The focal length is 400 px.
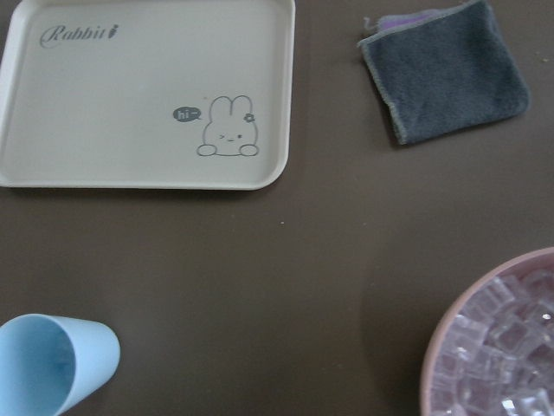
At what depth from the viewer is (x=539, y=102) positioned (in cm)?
37.2

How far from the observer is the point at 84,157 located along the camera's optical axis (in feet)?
1.311

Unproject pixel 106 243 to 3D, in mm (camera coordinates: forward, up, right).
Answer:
(379, -34, -163)

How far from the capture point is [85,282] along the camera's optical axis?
37.3 centimetres

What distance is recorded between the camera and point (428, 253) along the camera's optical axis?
35.2cm

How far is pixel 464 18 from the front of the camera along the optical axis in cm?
38.5

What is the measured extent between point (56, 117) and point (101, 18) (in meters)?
0.120

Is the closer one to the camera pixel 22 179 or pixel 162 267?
pixel 162 267

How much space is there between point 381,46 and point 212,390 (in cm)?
35.1

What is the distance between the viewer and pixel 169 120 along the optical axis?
0.400 metres

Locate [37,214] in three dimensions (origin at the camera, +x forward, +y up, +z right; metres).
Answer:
(0.392, -0.008, -0.236)

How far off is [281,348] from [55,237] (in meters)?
0.239

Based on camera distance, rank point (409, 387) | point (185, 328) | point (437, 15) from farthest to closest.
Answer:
point (437, 15) > point (185, 328) > point (409, 387)

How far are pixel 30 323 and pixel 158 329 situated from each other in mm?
101

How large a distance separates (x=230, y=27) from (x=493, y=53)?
0.845 ft

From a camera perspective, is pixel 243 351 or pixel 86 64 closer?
pixel 243 351

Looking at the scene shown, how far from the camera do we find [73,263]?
1.239 feet

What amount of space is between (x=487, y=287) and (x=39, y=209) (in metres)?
0.401

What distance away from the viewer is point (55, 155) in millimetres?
403

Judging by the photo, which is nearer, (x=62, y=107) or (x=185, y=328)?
(x=185, y=328)

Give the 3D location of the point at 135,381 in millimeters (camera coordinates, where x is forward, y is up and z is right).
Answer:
(349, -153, -125)

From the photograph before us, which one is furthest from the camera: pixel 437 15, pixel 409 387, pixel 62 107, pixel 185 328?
pixel 62 107

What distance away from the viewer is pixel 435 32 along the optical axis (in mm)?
386
